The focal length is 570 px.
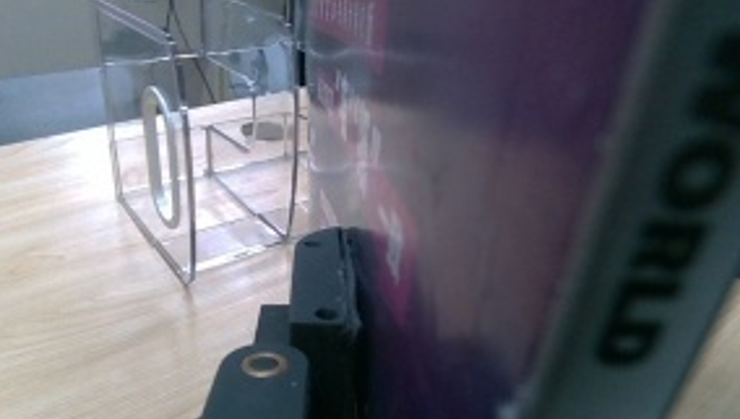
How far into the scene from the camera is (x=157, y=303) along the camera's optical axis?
315mm

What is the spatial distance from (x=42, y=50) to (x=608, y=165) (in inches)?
63.16

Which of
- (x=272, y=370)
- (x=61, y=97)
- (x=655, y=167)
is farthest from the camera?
(x=61, y=97)

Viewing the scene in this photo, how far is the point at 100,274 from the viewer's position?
0.330m

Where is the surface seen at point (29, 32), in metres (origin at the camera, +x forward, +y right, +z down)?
(1.312, -0.822, -0.429)

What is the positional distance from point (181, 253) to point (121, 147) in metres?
0.089

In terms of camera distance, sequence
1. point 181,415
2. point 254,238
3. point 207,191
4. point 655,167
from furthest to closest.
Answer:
point 207,191, point 254,238, point 181,415, point 655,167

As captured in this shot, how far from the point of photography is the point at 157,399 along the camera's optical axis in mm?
256

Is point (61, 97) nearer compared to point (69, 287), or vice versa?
point (69, 287)

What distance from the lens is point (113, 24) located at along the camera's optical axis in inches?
12.72

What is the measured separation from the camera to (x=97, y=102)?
202.2 cm

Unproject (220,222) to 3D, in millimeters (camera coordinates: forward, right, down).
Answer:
(398, -108, 10)

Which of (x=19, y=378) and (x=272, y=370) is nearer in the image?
(x=272, y=370)

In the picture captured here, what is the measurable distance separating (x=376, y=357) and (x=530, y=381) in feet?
0.150

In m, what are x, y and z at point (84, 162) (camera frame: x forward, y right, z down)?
(0.447, -0.235, -0.039)

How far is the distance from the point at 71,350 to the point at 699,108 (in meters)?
0.307

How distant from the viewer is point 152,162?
32.5 centimetres

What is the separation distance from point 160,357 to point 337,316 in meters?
0.227

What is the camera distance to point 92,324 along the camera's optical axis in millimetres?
292

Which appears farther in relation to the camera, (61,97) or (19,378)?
(61,97)

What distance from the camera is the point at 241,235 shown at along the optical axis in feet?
1.269

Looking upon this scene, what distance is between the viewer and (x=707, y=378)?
0.329 m

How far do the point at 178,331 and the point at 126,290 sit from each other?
0.163 feet
